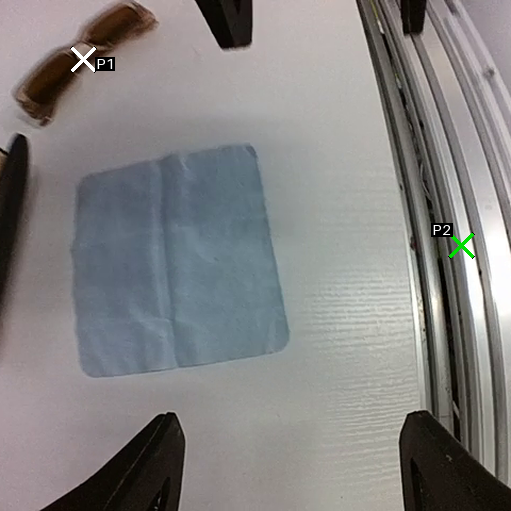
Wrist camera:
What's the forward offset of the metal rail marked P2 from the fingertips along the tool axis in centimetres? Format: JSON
{"result_cm": 13.4}
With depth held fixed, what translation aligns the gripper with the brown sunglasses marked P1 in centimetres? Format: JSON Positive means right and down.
{"right_cm": -18.4, "down_cm": -13.1}
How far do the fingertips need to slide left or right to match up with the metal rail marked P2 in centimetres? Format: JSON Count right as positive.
{"right_cm": 10.8}
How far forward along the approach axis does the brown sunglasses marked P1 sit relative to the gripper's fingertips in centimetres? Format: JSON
{"result_cm": 23.8}
